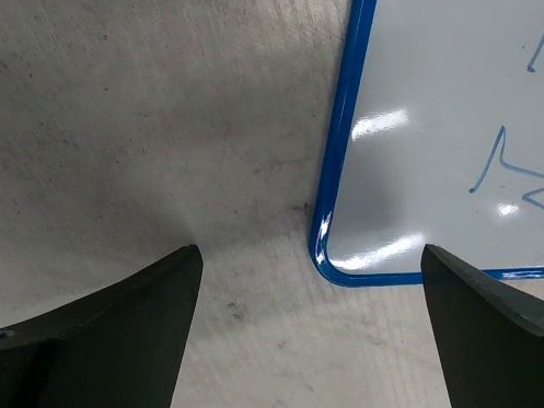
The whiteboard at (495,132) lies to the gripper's right.
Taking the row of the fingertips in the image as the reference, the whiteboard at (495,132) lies above it.
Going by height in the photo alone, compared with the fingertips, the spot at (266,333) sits lower.
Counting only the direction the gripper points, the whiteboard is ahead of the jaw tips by 3.9 cm.
